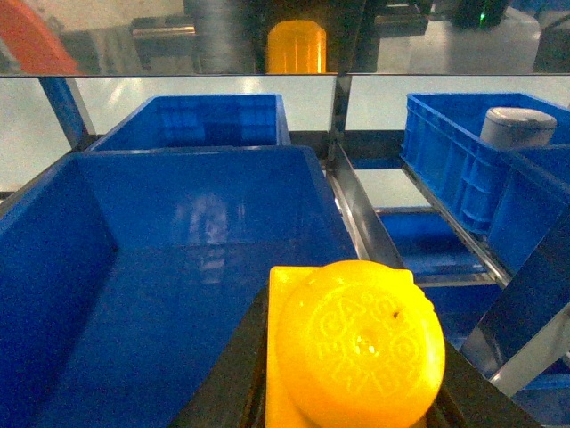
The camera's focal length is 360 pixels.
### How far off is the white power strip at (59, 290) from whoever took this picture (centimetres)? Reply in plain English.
I don't see the white power strip anywhere in the frame.

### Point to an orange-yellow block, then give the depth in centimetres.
(356, 343), 6.3 cm

